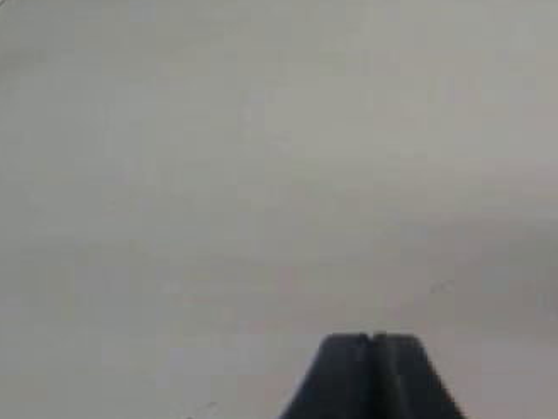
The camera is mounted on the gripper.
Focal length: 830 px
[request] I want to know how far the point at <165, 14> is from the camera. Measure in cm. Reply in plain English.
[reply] From where the picture was taken, the point at <165, 14> is about 64.2 centimetres away.
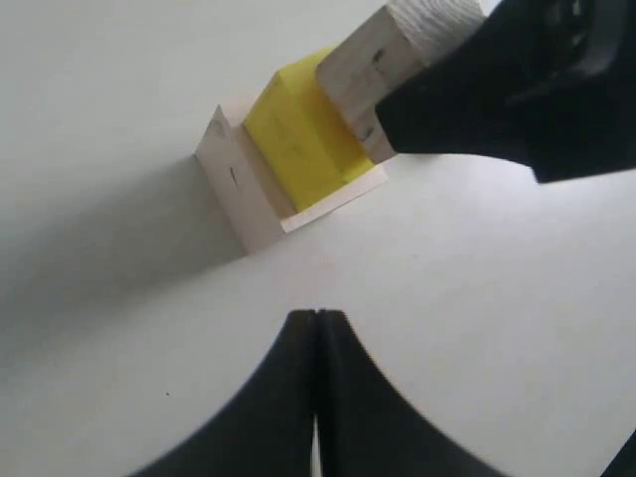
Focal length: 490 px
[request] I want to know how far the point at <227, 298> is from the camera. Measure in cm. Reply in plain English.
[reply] From where the picture was taken, the point at <227, 298> is about 32.4 centimetres away.
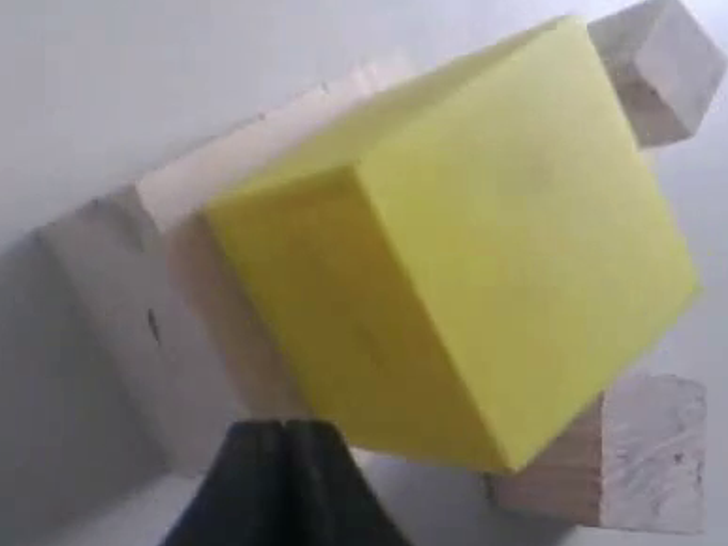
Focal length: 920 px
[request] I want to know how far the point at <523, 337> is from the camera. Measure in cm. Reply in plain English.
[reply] From where the picture was taken, the point at <523, 337> is about 16.2 centimetres away.
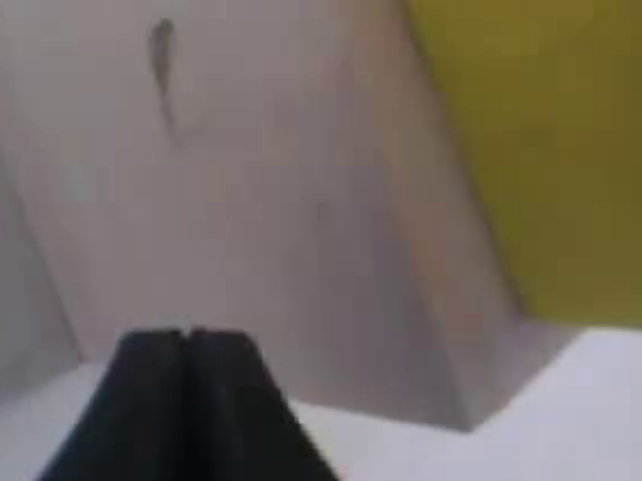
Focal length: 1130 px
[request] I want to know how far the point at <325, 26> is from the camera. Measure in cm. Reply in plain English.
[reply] From where the picture was taken, the point at <325, 26> is about 11.5 centimetres away.
